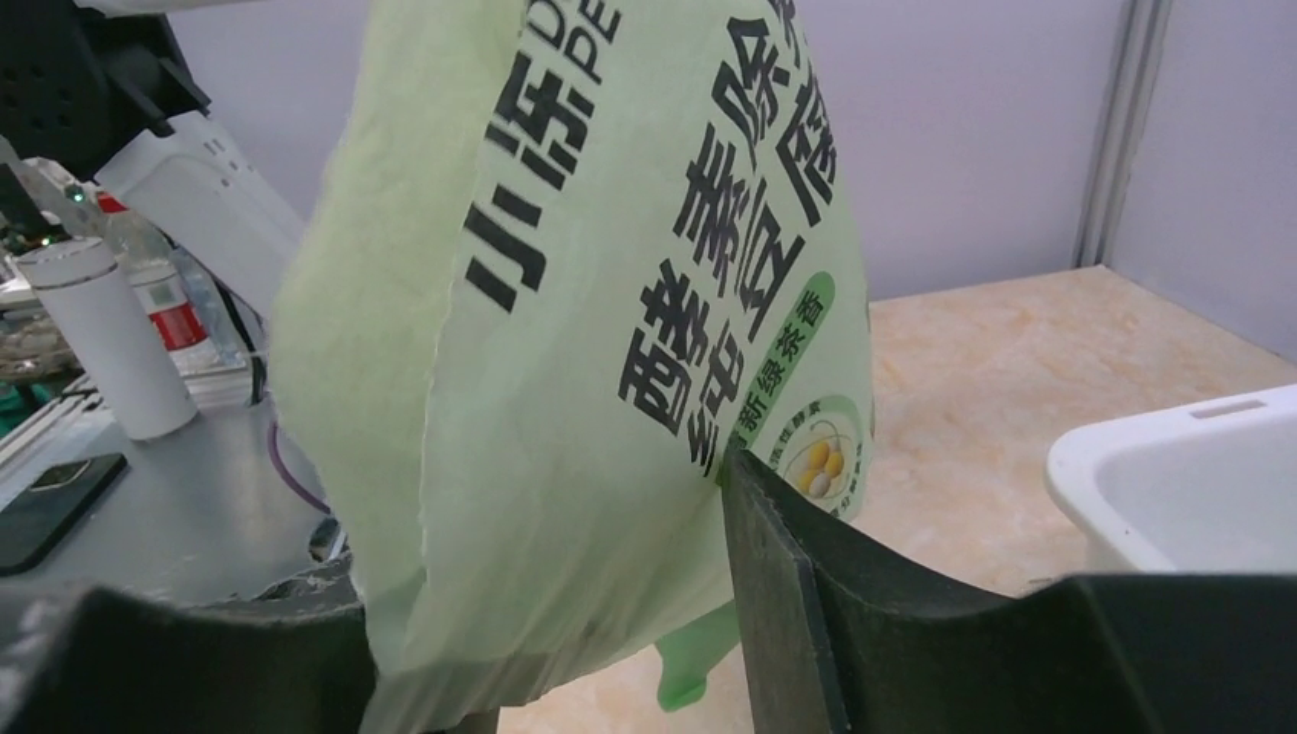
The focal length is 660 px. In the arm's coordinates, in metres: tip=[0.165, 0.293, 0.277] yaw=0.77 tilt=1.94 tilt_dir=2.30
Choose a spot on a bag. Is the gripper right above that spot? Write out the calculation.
Bag: at (612, 306)
Spot straight below the gripper: below the image
Error right in the image ≈ 0.003 m
Error up in the image ≈ -0.029 m (measured parallel to the ground, though from here the point appears above the landing spot)
Image right, in the arm's axes = (cos(yaw), sin(yaw)) = (cos(0.77), sin(0.77)) = (0.718, 0.696)
Image up, in the arm's axes = (-sin(yaw), cos(yaw)) = (-0.696, 0.718)
Move = error right * image right + error up * image up = 0.003 * (0.718, 0.696) + (-0.029) * (-0.696, 0.718) = (0.022, -0.019) m
Goal = tip + move = (0.165, 0.293) + (0.022, -0.019) = (0.187, 0.274) m
Distance to move = sqrt(0.022^2 + (-0.019)^2) = 0.029 m
Lined up (within 0.02 m)? 0.029 >= 0.02, so no
